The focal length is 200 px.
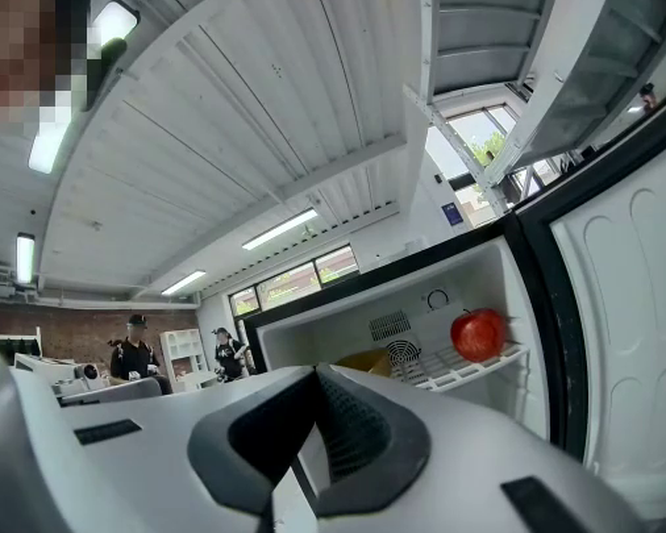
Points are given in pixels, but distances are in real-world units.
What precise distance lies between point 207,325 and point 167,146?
429.7 cm

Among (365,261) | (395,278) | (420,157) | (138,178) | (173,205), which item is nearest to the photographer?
(395,278)

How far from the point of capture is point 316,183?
225.2 cm

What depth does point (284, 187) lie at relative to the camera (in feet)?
7.660

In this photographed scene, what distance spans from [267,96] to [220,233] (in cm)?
190.4

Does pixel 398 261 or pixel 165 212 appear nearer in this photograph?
pixel 398 261

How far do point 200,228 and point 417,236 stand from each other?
144.16 inches

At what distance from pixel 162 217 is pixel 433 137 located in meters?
5.258

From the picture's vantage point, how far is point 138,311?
306.7 cm

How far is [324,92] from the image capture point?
137.5cm

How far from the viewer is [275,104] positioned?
1.328 metres

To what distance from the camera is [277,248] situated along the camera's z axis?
3.949m

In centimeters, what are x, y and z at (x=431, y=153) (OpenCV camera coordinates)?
(214.8, -242.7, 377.0)

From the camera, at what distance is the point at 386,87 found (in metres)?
1.467

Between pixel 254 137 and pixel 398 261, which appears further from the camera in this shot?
pixel 254 137

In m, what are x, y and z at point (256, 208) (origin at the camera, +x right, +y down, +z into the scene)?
(-0.999, -0.762, 2.424)

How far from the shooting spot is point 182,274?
307.4 centimetres

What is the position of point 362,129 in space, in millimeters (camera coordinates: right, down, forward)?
(342, -1484, 1912)

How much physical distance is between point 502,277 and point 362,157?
2319 millimetres

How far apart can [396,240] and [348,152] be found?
6.645 ft

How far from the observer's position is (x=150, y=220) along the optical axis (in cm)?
184.8

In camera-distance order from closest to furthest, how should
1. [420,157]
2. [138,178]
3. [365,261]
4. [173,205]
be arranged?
[138,178], [173,205], [420,157], [365,261]

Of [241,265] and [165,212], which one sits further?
[241,265]
